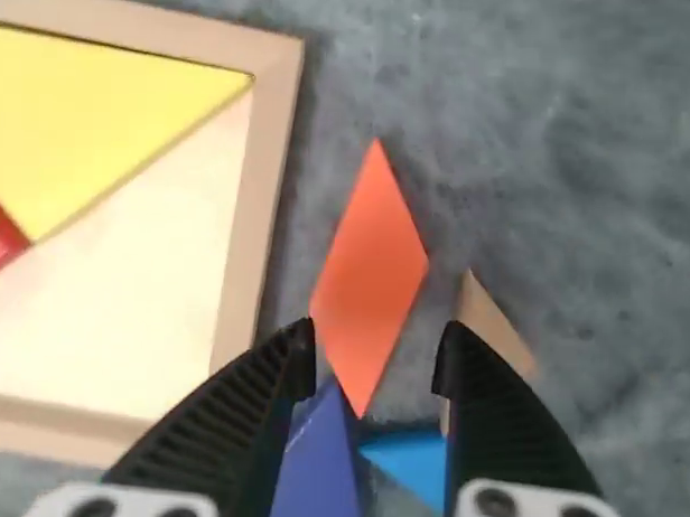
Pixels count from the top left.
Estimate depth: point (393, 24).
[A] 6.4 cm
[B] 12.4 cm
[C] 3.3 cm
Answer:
[B]
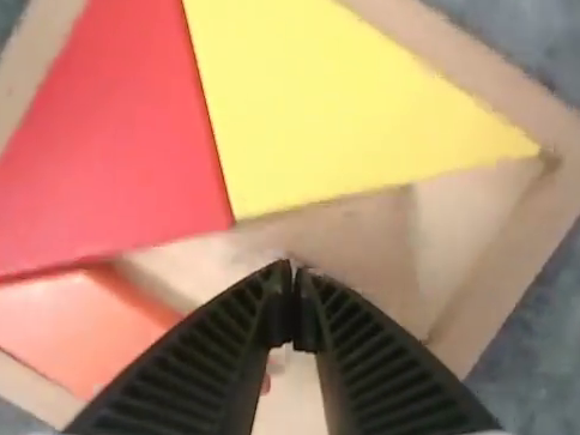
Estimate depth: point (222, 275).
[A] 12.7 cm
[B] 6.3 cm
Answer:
[A]
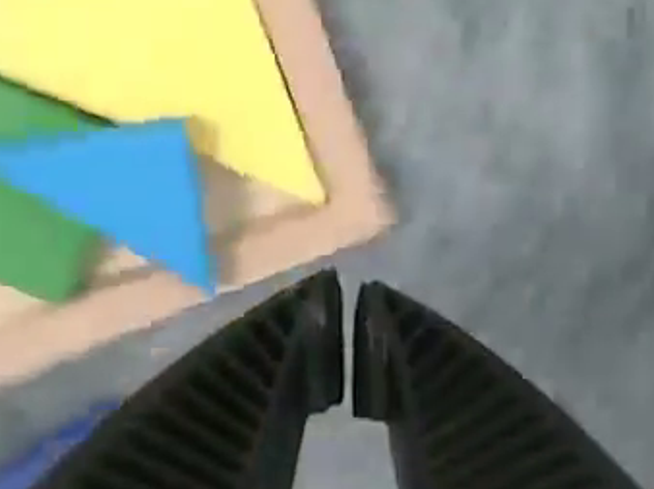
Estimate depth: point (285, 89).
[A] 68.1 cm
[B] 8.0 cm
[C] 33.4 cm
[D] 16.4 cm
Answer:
[D]
